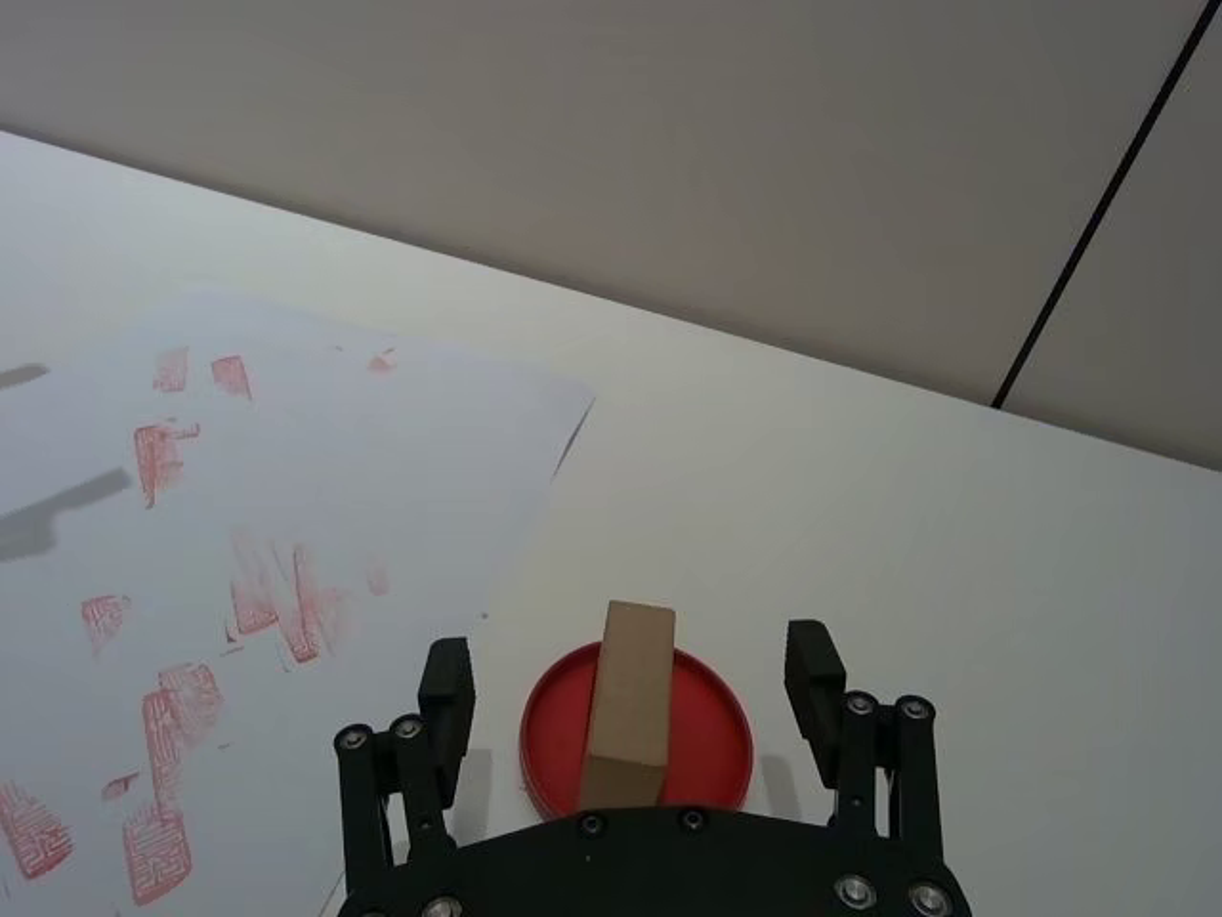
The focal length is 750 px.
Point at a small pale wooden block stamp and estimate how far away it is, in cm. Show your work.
Position in the image: (631, 702)
Endpoints: (593, 703), (668, 713)
Size in the image = sqrt((668 - 593)**2 + (713 - 703)**2) = 76 px
Real size ~ 1.8 cm
Distance = focal length * real size / size in the image = 750 * 1.8 / 76 = 17.8 cm
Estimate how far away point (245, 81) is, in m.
0.396
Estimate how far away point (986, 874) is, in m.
0.199
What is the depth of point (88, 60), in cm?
41.9
